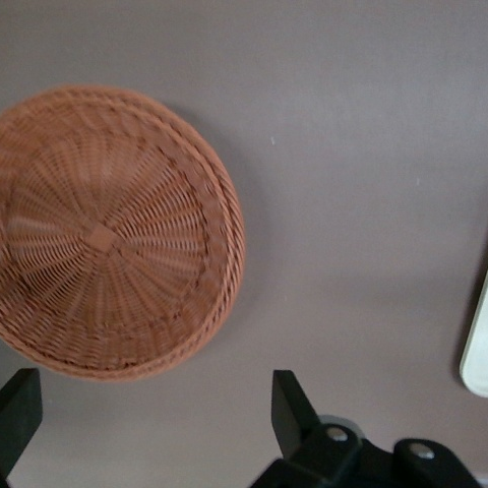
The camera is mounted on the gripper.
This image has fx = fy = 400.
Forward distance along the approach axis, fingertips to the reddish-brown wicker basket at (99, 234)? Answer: 26.6 cm
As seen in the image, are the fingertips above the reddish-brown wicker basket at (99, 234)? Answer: no
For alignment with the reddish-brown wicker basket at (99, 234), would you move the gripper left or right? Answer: left
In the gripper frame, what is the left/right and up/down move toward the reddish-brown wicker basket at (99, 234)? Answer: left 8.2 cm and up 2.5 cm
